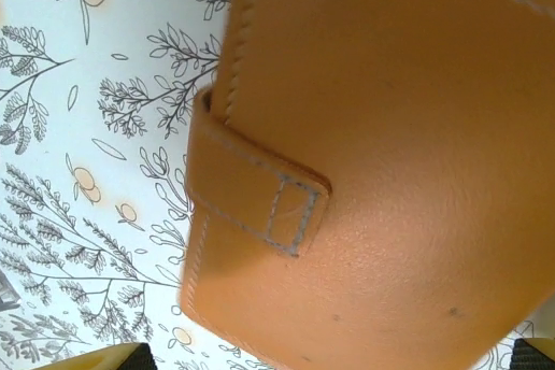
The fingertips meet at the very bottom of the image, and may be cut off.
Lining up with the tan-orange card holder at [412, 157] — what's the left/right and up/down move for the gripper? Right 13 mm, up 49 mm
